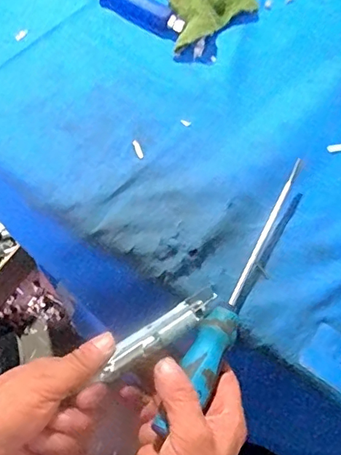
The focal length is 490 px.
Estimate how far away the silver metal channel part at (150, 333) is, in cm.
36.6
